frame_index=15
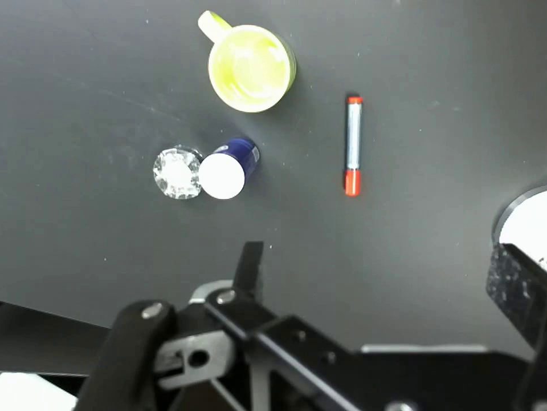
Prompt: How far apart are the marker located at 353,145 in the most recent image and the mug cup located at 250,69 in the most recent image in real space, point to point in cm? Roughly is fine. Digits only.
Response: 16

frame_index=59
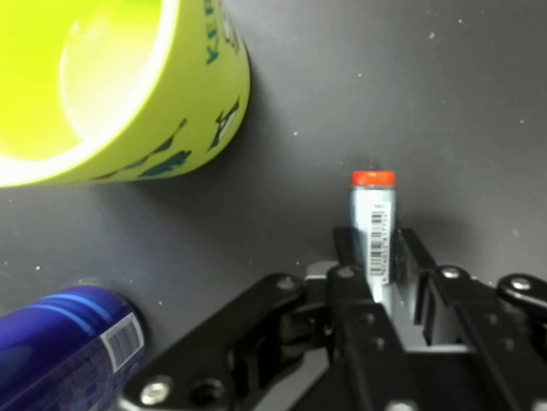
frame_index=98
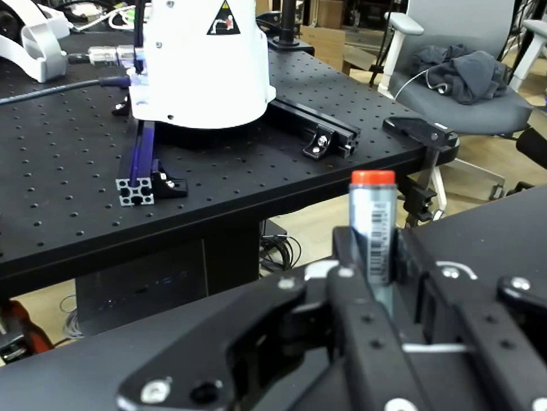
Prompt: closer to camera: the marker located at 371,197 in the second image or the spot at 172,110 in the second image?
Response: spot at 172,110 in the second image

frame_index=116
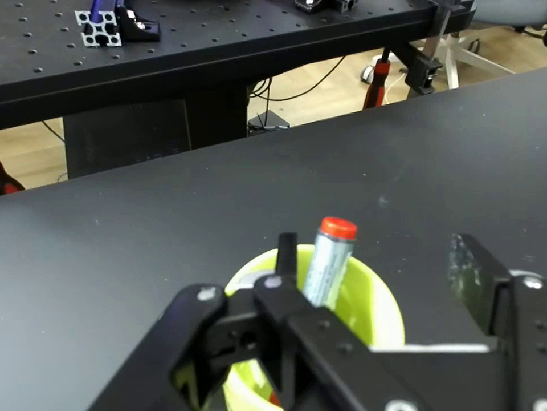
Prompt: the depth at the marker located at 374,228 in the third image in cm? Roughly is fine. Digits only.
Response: 16

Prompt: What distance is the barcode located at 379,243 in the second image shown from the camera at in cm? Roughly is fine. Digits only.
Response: 16

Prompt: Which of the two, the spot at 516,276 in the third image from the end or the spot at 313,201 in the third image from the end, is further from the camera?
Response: spot at 313,201 in the third image from the end

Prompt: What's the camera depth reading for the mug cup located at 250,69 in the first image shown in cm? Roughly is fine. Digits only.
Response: 53

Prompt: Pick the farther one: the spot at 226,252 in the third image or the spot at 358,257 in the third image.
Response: spot at 226,252 in the third image

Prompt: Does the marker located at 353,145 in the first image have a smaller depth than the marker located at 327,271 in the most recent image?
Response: No

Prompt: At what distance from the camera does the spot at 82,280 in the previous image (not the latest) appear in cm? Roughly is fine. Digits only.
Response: 80

